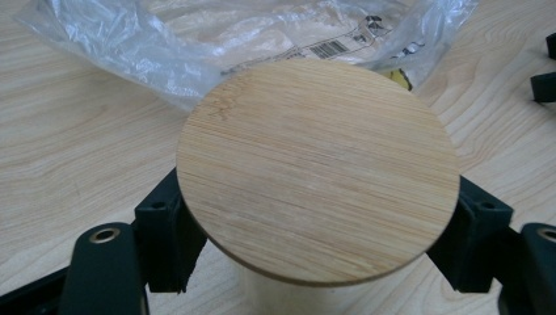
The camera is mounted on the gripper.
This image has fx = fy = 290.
How far away from the viewer does the round bamboo lid located at (314, 164) sit?
Roughly 6.9 centimeters

How much jaw opening does the round bamboo lid located at (314, 164) require?
Roughly 6.8 centimeters

